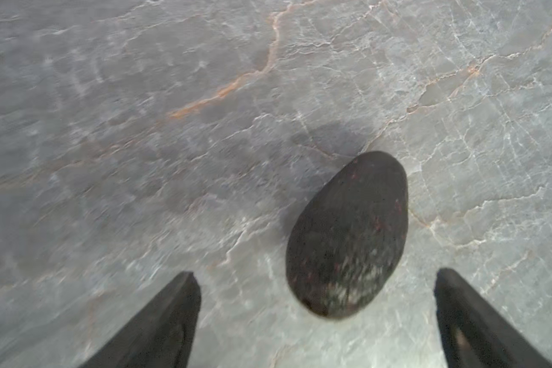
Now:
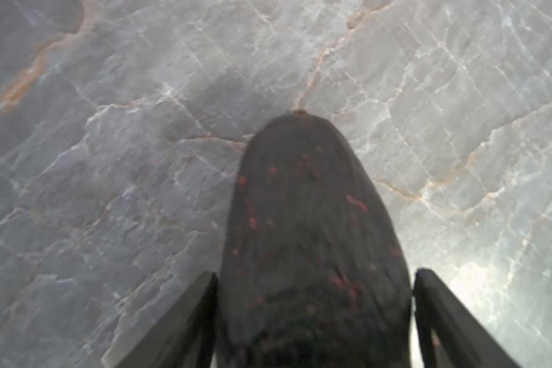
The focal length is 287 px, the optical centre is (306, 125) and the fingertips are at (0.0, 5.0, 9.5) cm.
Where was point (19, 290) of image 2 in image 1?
[197, 197]
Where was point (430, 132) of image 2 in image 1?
[444, 188]
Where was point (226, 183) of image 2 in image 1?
[317, 177]
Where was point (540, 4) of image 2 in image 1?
[531, 132]
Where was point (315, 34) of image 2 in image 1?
[387, 109]
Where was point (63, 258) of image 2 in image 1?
[223, 188]
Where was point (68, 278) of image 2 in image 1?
[222, 200]
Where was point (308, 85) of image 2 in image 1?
[376, 136]
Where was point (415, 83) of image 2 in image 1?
[440, 156]
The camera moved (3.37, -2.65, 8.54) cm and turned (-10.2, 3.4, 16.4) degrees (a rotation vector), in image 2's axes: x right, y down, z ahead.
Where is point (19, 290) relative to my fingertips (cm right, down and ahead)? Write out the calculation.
Match in image 1: (197, 197)
Lens distortion: small
With the camera's turn undone = (197, 197) rotated by (10.2, -3.4, -16.4) degrees = (199, 176)
Disparity in x = 199 - 19 = 180 px
Pixels from centre = 199 - 306 = -107 px
Depth = (focal length * move right - pixels from centre * move ahead) / disparity = (287 * 3.37 - (-107) * 8.54) / 180 = (967.19 - (-913.78)) / 180 = 1880.97 / 180 = 10.4 cm
Right of the camera: about -10.5 cm
Down from the camera: about 5.6 cm
Offset = (right, down, depth) - fingertips = (-10.5, 5.6, 10.4) - (0.0, 5.0, 9.5) = (-10.5, 0.6, 0.9) cm
Between the fingers? no
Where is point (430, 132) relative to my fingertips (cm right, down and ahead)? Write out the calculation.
Match in image 1: (444, 188)
Lens distortion: small, but non-square pixels can throw off triangulation
Estimated depth: about 13.6 cm
Right of the camera = (x - centre x) * depth / focal length = (430 - 306) * 13.6 / 287 = 5.9 cm
Down from the camera = (y - centre y) * depth / focal length = (132 - 125) * 13.6 / 287 = 0.3 cm
Offset = (right, down, depth) - fingertips = (5.9, 0.3, 13.6) - (0.0, 5.0, 9.5) = (5.9, -4.7, 4.1) cm
Between the fingers? no
